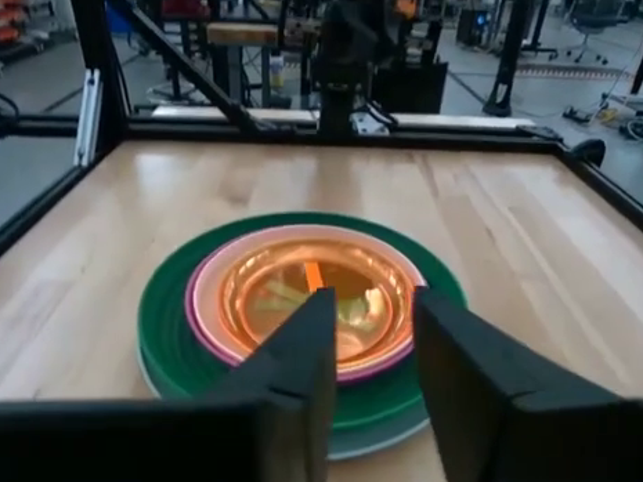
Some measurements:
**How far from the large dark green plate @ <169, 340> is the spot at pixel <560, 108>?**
about 3959 millimetres

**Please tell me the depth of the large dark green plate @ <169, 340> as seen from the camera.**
about 312 millimetres

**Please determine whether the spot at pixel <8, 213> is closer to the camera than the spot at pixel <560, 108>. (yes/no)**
yes

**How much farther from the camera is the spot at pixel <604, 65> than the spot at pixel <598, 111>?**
about 844 millimetres

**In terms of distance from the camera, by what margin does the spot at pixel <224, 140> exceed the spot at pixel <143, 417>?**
about 678 millimetres

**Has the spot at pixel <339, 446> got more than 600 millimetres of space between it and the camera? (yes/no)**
no

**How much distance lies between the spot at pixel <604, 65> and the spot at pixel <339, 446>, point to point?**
about 5343 millimetres

